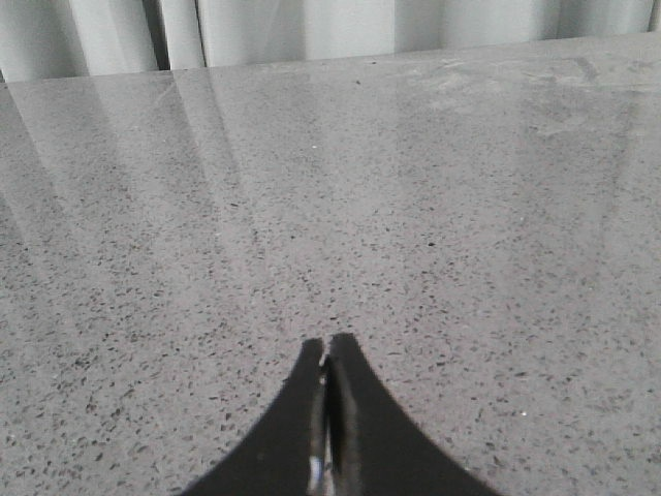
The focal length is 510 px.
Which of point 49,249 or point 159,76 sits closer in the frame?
point 49,249

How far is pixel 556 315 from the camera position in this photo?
0.688ft

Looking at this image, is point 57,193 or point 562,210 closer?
point 562,210

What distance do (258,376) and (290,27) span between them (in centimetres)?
51.8

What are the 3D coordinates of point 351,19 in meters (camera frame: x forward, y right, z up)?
(0.602, 0.029, 0.255)

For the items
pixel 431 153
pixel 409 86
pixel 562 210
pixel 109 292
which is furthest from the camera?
pixel 409 86

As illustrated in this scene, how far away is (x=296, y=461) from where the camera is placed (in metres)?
0.068

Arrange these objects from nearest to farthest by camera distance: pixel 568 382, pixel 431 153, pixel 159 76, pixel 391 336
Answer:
pixel 568 382
pixel 391 336
pixel 431 153
pixel 159 76

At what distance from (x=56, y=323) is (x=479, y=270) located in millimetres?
196

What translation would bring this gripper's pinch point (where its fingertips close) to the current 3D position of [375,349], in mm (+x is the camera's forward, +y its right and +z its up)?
(85, 16, -13)

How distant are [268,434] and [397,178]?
26.8cm

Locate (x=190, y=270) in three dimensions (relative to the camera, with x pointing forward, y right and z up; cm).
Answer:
(25.9, -7.0, -1.7)

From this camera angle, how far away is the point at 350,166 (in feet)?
1.146

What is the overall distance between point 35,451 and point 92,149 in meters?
0.297

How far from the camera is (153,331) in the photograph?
8.71 inches

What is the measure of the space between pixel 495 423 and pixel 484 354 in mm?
31

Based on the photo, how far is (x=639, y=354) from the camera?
0.619ft

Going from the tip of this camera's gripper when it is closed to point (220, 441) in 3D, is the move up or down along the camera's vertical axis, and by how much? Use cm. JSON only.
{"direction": "down", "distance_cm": 3.7}

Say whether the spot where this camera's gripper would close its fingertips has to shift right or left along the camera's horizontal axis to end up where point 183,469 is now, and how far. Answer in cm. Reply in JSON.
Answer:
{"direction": "left", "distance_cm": 4.9}

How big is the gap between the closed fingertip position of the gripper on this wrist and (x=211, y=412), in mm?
85

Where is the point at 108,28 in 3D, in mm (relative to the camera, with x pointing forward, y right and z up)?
(601, -256, 243)

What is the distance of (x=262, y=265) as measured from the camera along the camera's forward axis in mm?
258

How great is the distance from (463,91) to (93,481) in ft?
1.376

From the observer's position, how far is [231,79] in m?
0.570

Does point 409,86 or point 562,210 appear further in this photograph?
point 409,86

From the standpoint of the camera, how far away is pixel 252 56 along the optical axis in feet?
2.049

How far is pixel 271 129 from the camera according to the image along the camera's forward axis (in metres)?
0.426
